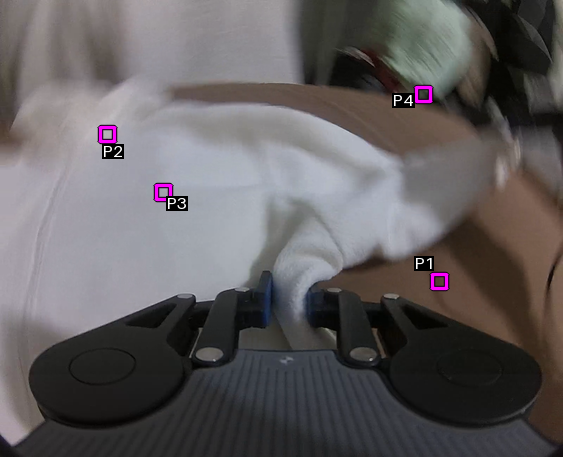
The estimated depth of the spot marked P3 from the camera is 204 mm.
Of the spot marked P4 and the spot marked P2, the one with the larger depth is the spot marked P4.
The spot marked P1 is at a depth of 203 mm.
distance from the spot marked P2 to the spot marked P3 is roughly 134 mm
